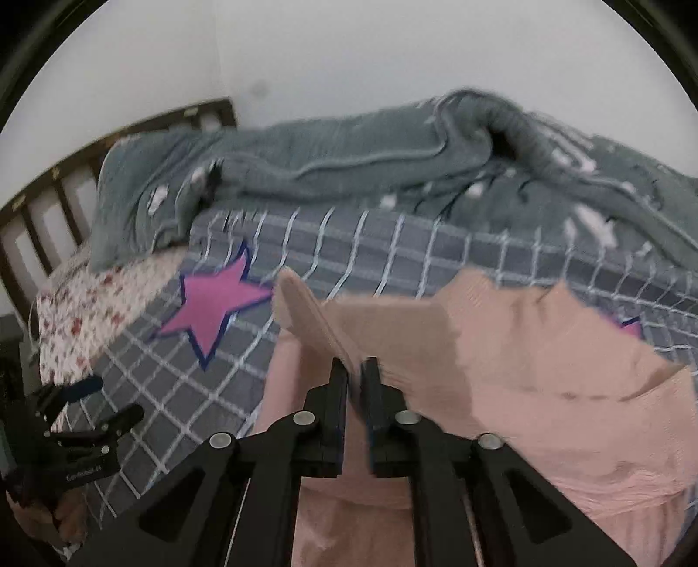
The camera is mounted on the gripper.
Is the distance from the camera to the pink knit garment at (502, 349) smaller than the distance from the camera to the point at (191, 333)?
Yes.
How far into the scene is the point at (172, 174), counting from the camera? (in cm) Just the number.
44.9
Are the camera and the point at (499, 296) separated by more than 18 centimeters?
Yes.
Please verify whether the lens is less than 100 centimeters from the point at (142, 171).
Yes.
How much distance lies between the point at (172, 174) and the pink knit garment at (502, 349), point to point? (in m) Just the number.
0.659
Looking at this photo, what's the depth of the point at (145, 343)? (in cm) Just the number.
24.1
